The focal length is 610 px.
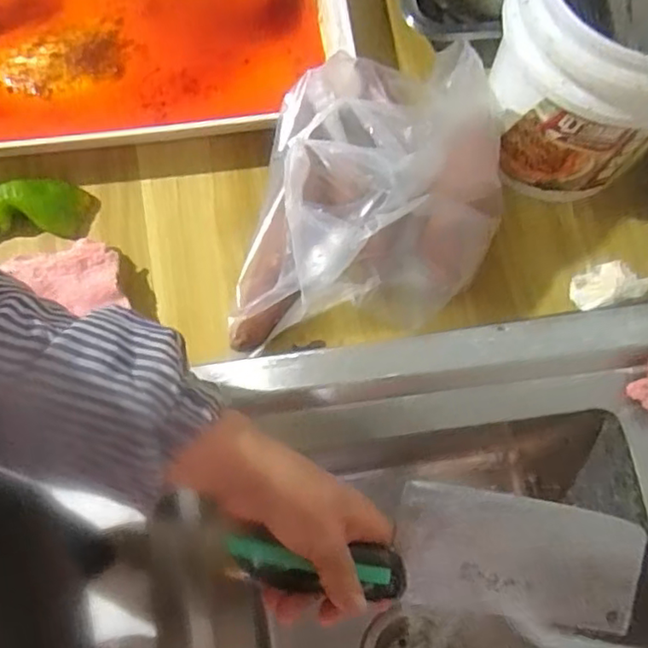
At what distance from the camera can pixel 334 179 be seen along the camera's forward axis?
459 mm

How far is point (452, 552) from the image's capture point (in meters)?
0.368

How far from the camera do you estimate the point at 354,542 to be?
342 mm

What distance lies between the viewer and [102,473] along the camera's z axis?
0.309 m

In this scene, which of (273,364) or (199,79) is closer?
(273,364)

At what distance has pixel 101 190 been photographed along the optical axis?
1.705 feet

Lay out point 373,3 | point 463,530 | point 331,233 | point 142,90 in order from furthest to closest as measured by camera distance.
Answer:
1. point 373,3
2. point 142,90
3. point 331,233
4. point 463,530

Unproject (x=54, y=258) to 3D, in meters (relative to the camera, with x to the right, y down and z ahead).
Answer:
(-0.214, -0.049, 0.480)

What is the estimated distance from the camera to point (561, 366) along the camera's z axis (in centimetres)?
45.2

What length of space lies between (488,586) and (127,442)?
0.240m

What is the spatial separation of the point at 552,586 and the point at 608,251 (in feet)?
0.916

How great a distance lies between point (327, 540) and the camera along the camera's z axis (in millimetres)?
318

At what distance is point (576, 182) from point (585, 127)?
0.064 metres

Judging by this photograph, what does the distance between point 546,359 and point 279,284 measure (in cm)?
20.1

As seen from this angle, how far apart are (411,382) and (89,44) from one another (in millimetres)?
400

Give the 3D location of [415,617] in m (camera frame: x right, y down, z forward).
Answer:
(0.090, 0.291, 0.571)

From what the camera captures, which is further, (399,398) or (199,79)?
(199,79)

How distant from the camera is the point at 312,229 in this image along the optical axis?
16.45 inches

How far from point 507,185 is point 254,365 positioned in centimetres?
26.1

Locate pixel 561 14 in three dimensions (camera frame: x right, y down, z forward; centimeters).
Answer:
(13.9, -17.9, 40.4)

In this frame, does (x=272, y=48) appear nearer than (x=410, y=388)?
No

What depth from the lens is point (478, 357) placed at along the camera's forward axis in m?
0.448

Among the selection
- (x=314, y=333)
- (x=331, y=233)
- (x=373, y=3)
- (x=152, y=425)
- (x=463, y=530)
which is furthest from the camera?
(x=373, y=3)
